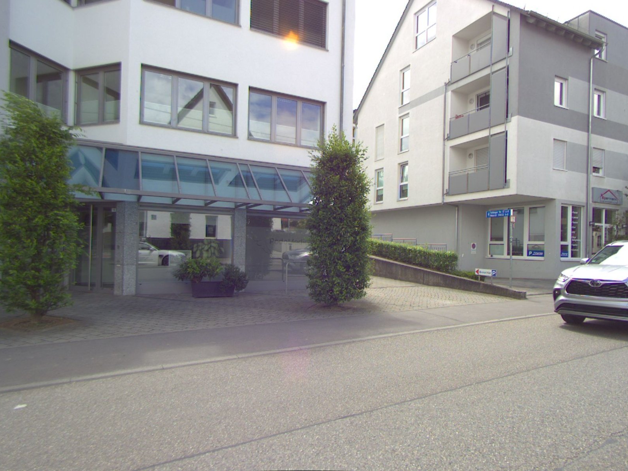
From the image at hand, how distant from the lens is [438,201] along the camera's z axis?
2216 centimetres

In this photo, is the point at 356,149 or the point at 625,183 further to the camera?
the point at 625,183

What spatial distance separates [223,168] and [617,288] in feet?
31.4

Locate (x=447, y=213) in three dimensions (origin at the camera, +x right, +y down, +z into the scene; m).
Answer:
(7.55, -1.20, 21.96)

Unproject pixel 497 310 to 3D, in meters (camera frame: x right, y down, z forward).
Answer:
(4.32, 1.69, 9.14)

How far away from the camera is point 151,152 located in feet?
34.4

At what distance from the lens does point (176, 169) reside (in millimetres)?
10529

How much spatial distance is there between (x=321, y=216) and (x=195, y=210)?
13.6 feet

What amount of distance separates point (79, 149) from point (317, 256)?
651 cm

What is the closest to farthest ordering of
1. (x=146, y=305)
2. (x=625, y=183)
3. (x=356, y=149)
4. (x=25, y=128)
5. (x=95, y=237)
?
1. (x=25, y=128)
2. (x=146, y=305)
3. (x=356, y=149)
4. (x=95, y=237)
5. (x=625, y=183)

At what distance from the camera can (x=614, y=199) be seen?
20510 mm

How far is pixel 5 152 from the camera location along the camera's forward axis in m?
6.23

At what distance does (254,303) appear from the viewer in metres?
8.97

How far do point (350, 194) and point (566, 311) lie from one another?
5.23 metres

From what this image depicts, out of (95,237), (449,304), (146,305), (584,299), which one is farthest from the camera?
(95,237)

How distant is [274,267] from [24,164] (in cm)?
719

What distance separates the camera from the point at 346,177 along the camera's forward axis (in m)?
9.25

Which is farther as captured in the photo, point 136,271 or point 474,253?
point 474,253

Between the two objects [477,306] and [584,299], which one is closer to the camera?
[584,299]

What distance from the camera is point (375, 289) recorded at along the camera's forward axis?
1234cm

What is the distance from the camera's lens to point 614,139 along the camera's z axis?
68.5ft

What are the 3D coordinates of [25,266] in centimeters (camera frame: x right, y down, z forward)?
(-502, 52, 663)

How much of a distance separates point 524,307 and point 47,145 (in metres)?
10.8
